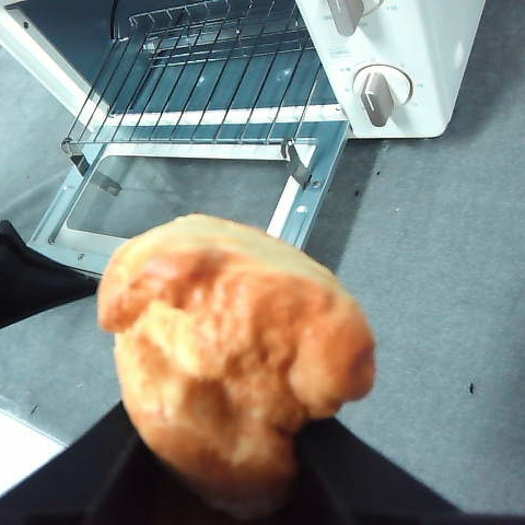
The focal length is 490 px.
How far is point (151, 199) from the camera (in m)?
0.51
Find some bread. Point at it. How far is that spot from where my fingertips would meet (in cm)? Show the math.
Where the fingertips would meet: pixel (218, 379), depth ≈ 12.3 cm
Bread: pixel (233, 357), depth ≈ 7.7 cm
Forward = object depth − fingertip depth = 7.7 − 12.3 = -4.6 cm
Right of the fingertips ≈ 0.2 cm
Down from the fingertips ≈ -1.4 cm
Total distance = √(forward² + right² + down²) = √((-4.6)² + 0.2² + (-1.4)²) = 4.8 cm
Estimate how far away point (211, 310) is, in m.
0.08
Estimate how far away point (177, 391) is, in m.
0.08
